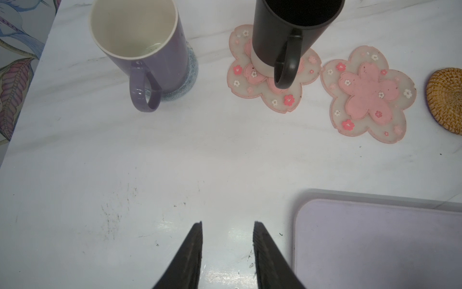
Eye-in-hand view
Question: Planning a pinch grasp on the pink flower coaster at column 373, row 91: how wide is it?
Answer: 148 mm

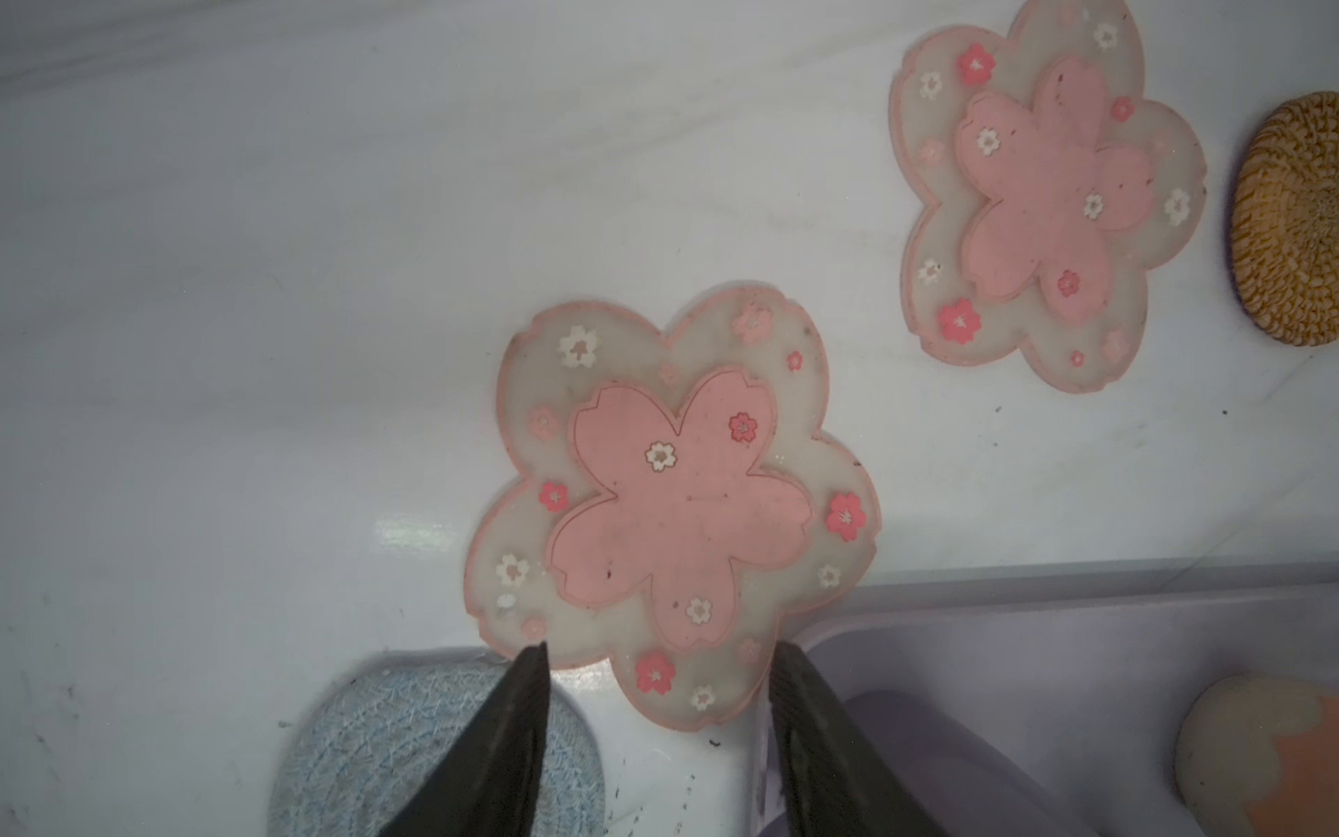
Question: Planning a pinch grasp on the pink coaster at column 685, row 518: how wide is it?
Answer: 138 mm

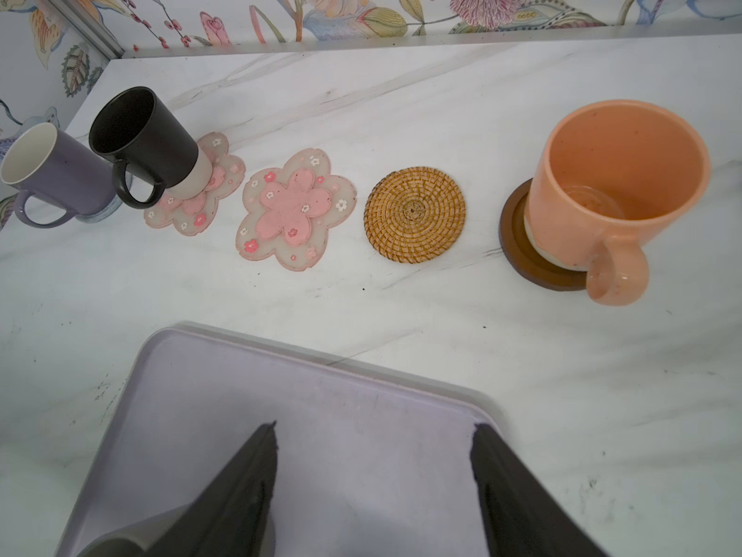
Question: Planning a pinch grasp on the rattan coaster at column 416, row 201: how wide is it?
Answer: 106 mm

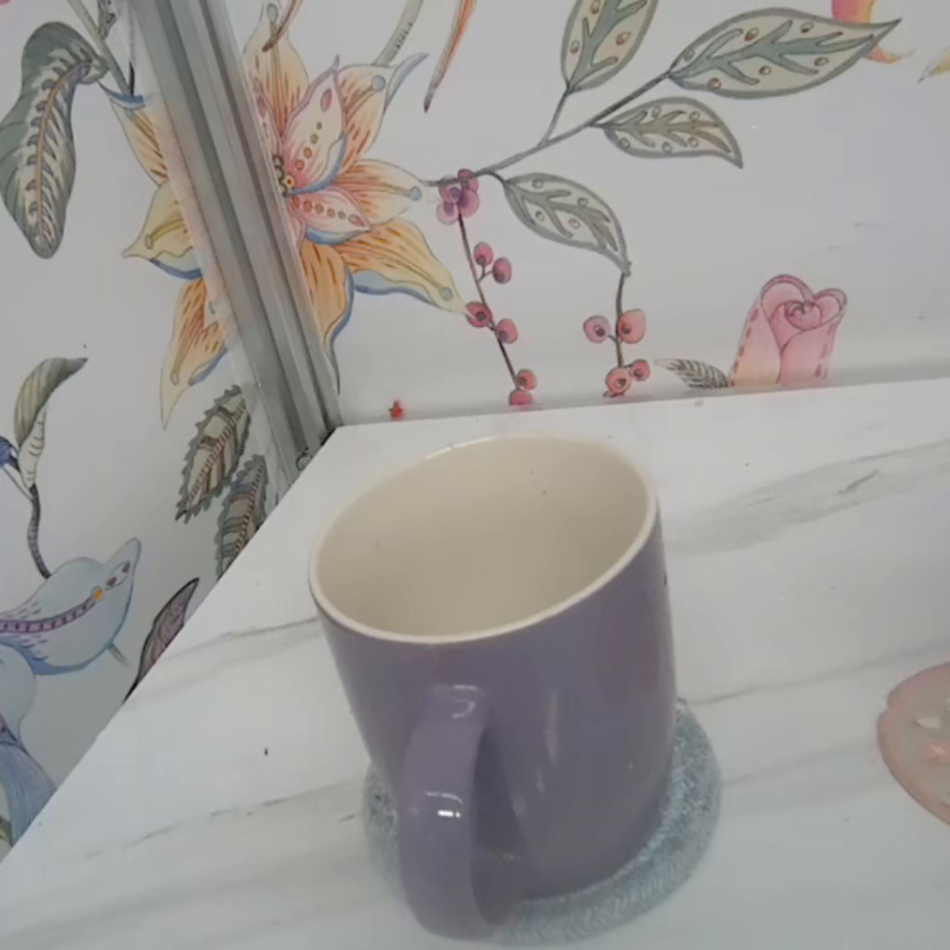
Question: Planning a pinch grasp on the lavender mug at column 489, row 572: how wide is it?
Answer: 74 mm

